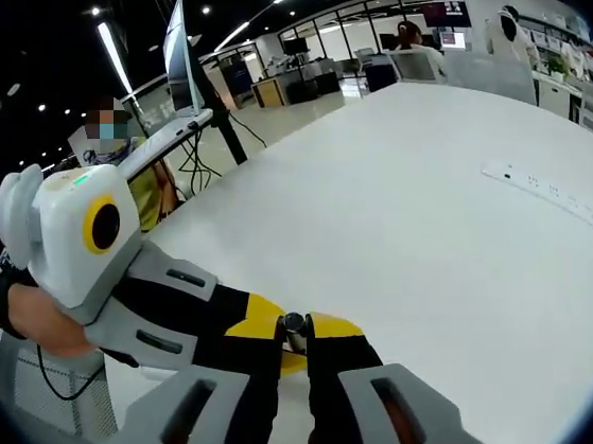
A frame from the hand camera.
### At what distance from the camera does the spot at [274, 85] appear, in cm? Digits only.
406.5

### How far into the scene is the spot at [403, 327], counting from the camera, in cm? Digits only.
14.7

### Does the spot at [404, 88] lie beyond 47 cm of the camera? Write 1 for yes and 0 for no.
1

